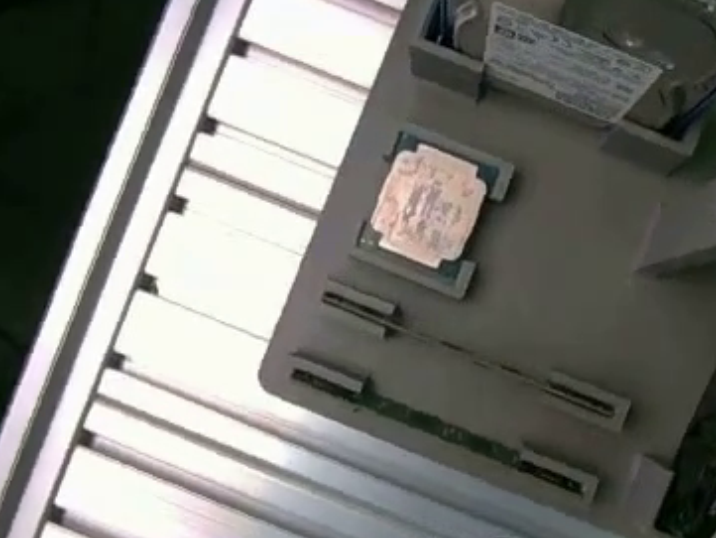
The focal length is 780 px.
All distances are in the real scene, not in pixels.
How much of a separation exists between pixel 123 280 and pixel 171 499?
10.6 cm

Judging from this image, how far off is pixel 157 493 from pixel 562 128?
0.835 ft

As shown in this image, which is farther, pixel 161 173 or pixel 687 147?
pixel 161 173

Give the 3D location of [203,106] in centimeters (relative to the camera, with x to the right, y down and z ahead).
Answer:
(-7.2, -7.6, 38.3)

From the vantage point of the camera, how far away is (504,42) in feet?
0.969

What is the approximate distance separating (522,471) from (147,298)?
7.57 inches

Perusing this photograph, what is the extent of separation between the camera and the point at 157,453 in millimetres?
376

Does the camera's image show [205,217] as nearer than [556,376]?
No

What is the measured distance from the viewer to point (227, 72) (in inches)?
15.02

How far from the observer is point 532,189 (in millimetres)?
353

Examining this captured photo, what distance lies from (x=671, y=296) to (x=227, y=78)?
229 mm

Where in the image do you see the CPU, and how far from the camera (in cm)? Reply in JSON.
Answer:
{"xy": [429, 203], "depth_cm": 34.5}

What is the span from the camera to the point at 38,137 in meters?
1.250

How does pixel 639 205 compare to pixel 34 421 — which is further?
pixel 34 421

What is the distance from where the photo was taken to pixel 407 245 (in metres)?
0.346

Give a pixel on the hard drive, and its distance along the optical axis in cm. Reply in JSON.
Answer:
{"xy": [597, 24], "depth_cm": 24.8}

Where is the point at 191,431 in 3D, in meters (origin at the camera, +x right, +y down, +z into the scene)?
(-0.078, 0.077, 0.374)

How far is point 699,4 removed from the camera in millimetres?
213

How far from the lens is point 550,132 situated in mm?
354
